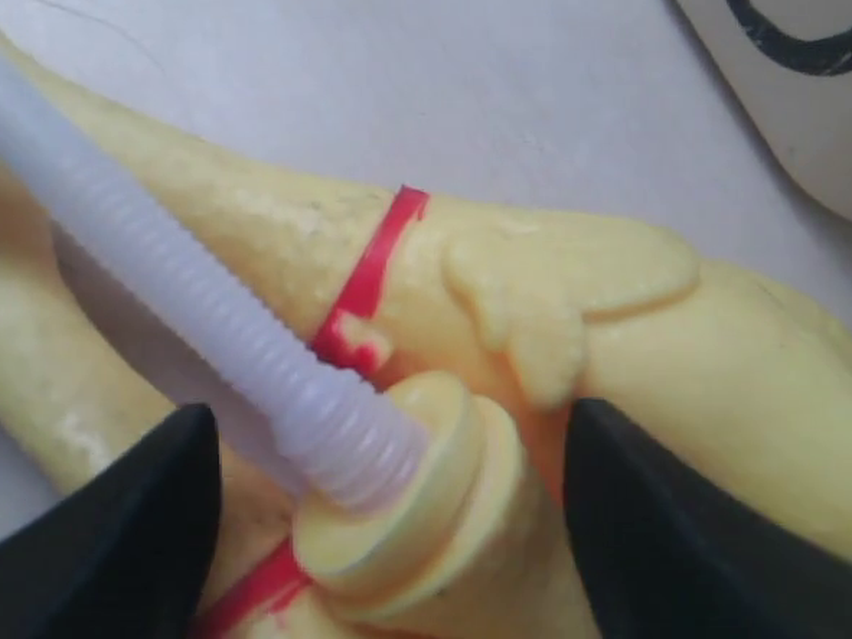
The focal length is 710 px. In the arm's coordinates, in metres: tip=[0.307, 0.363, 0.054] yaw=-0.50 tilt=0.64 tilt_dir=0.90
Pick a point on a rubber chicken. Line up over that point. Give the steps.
Rubber chicken: at (684, 367)
Going straight down, the gripper lands at: (389, 451)
Error right in the picture ≈ 0.051 m
Error up in the picture ≈ 0.015 m
Picture right, in the arm's axes = (cos(yaw), sin(yaw)) = (cos(-0.50), sin(-0.50)) = (0.878, -0.479)
Picture up, in the arm's axes = (-sin(yaw), cos(yaw)) = (0.479, 0.878)
Move = error right × picture right + error up × picture up = 0.051 × (0.878, -0.479) + 0.015 × (0.479, 0.878) = (0.052, -0.011) m
New position = tip + move = (0.307, 0.363) + (0.052, -0.011) = (0.359, 0.352) m
Distance to move = √(0.052² + (-0.011)²) = 0.053 m
Already lined up (within 0.02 m)? 0.053 ≥ 0.02, so no
